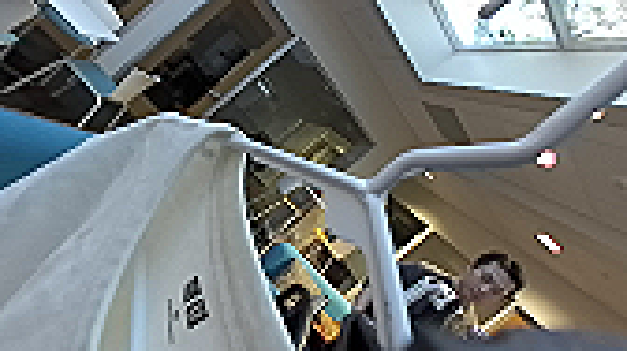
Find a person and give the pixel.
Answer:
[468,289]

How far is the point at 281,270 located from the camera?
2.21 m

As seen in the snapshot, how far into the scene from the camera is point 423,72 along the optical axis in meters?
3.45

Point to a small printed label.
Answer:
[192,304]

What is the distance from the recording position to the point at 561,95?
7.707 ft
